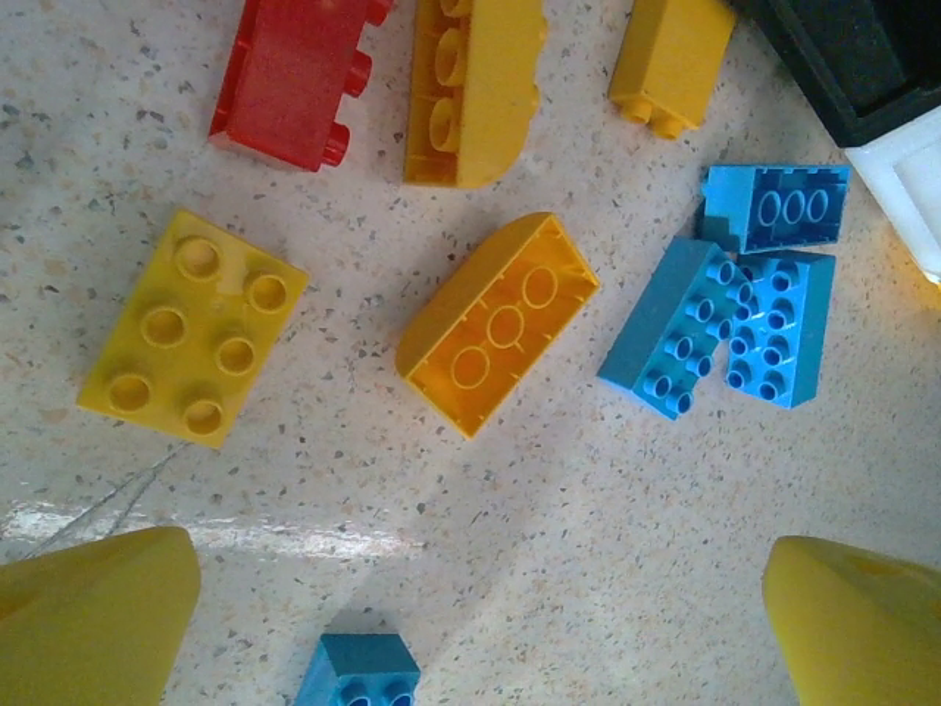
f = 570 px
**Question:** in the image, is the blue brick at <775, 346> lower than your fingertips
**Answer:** No

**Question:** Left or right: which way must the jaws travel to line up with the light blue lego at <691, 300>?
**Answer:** Right

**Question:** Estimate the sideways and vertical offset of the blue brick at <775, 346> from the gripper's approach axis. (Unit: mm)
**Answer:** 124 millimetres right, then 33 millimetres down

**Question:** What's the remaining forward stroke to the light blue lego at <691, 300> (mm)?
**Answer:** Around 128 millimetres

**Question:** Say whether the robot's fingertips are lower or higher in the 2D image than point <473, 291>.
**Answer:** Lower

